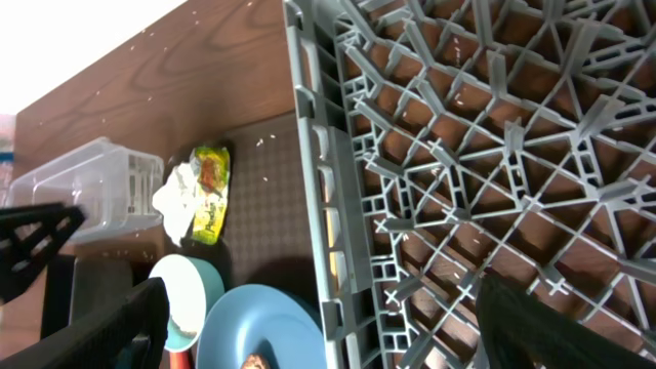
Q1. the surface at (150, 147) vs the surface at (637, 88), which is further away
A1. surface at (150, 147)

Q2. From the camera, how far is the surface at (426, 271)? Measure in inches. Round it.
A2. 12

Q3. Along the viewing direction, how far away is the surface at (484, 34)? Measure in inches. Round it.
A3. 12

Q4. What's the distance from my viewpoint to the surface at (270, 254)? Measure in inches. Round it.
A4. 16

